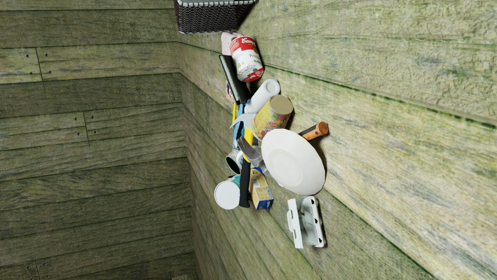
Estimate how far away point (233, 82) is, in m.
1.145
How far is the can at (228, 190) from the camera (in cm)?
130.2
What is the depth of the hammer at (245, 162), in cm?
116.0
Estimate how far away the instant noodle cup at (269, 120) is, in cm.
97.4
